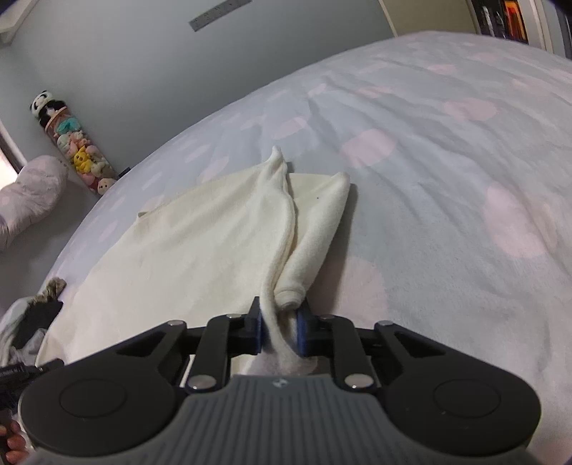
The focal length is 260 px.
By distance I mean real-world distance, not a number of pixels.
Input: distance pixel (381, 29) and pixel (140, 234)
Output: 177.0 centimetres
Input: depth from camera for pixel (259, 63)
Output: 140.6 centimetres
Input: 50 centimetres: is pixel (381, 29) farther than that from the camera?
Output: yes
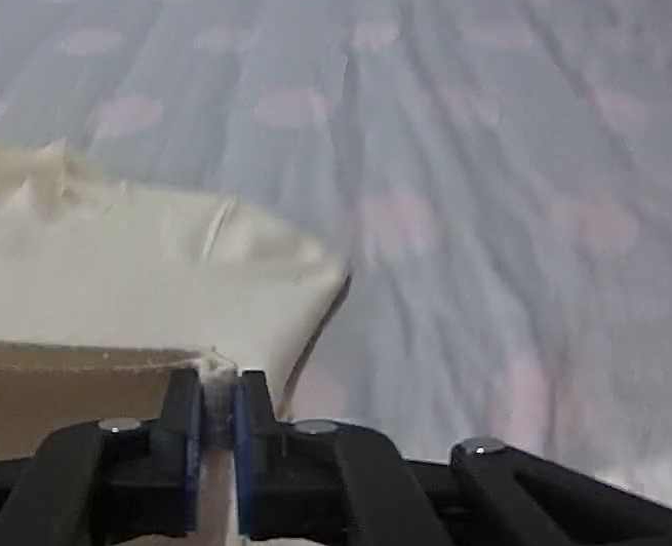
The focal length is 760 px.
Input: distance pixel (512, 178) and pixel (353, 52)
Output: 25.5 centimetres
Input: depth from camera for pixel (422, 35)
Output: 79.2 centimetres
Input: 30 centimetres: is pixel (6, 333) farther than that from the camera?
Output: yes
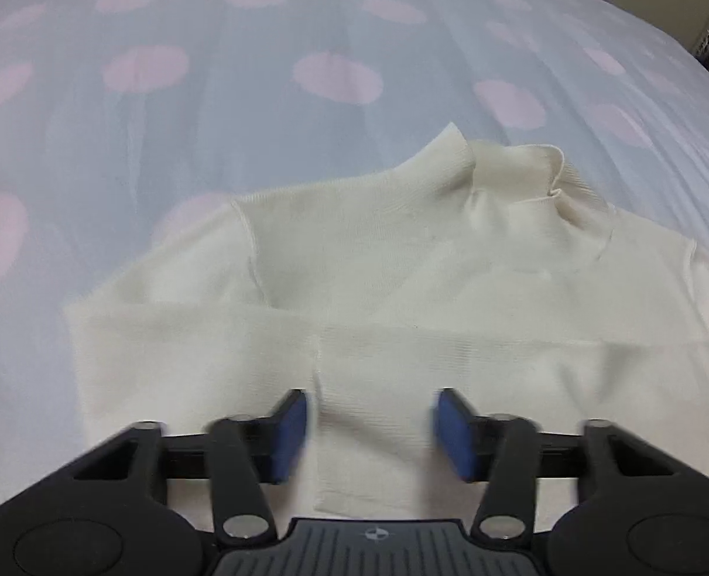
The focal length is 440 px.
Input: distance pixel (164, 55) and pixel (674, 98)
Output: 66.5 centimetres
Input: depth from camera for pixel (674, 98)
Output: 47.9 centimetres
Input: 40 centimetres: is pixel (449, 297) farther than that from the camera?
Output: no
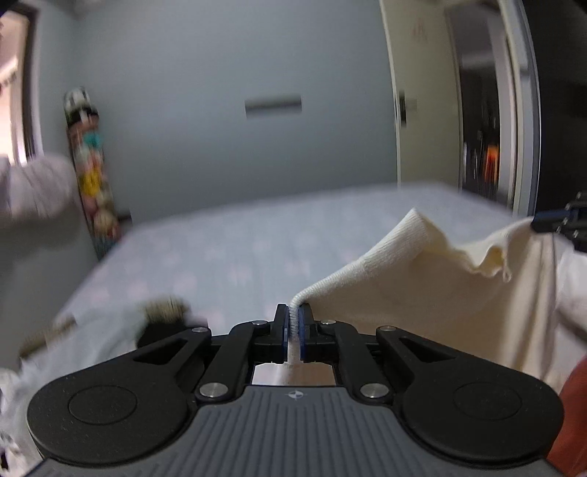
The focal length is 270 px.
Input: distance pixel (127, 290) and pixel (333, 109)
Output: 188.8 centimetres
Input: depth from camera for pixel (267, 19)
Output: 158.3 centimetres
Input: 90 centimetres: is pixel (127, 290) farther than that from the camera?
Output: no
